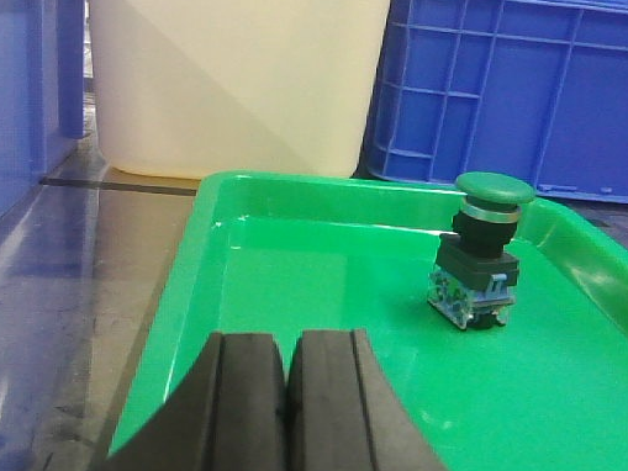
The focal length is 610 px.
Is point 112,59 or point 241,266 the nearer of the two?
point 241,266

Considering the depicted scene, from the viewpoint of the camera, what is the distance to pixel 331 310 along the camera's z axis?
1.057 ft

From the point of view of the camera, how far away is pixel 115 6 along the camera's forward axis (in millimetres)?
427

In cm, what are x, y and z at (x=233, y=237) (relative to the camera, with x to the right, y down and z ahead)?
(-5.2, 0.1, 39.3)

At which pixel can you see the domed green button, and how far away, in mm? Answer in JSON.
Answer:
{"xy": [485, 247], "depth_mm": 306}

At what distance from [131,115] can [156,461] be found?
42.3 centimetres

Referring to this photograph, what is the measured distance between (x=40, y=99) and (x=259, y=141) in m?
0.161

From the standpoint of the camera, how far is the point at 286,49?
448mm

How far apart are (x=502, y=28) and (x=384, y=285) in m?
0.257

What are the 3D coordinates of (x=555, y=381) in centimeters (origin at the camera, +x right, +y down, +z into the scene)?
(10.9, 6.6, 28.4)

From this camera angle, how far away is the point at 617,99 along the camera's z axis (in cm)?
51.8

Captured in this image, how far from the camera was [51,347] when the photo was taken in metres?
0.263

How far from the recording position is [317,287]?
0.345 m

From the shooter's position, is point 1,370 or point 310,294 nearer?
point 1,370

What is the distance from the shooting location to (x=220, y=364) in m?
0.097

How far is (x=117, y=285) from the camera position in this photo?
0.323 metres

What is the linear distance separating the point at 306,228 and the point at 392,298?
101 millimetres

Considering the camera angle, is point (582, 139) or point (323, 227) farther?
point (582, 139)
